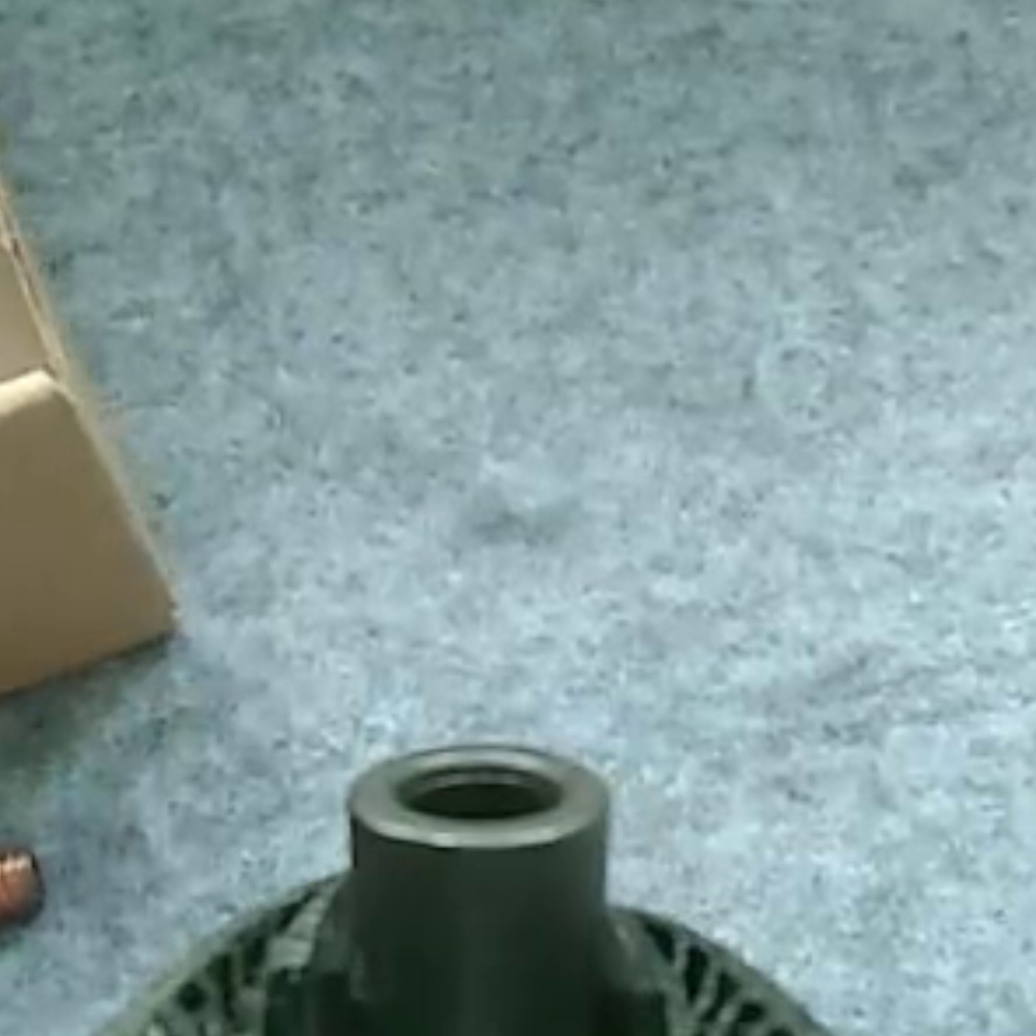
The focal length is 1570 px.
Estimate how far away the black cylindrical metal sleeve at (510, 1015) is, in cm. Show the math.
Physical span ≈ 1.7 cm
Edge pixels: (358, 1015), (593, 1015)
Apparent span = 593 - 358 = 235 px
Depth = focal length · physical span / apparent span = 1570 · 1.7 / 235 = 11.4 cm
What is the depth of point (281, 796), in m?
0.208
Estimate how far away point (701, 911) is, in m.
0.197
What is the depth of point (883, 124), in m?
0.269
